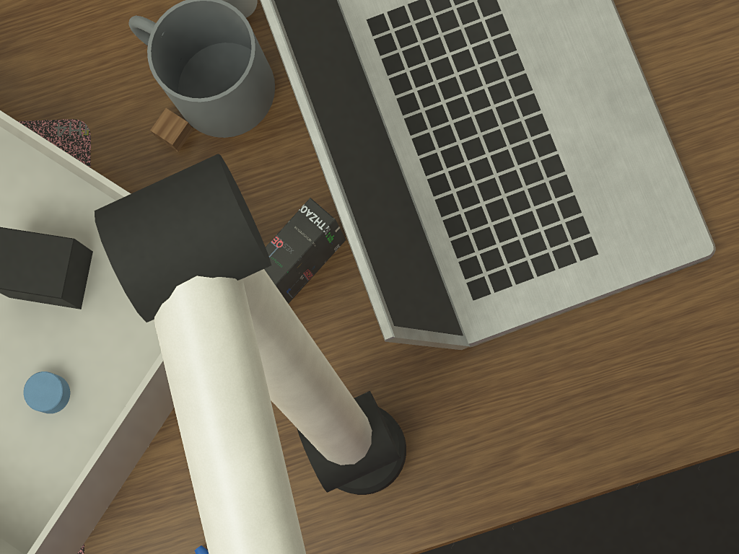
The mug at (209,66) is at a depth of 4.3 ft.
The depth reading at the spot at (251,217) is 2.3 ft.
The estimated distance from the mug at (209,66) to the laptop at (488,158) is 0.8 ft.
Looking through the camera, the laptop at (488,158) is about 4.1 ft away.
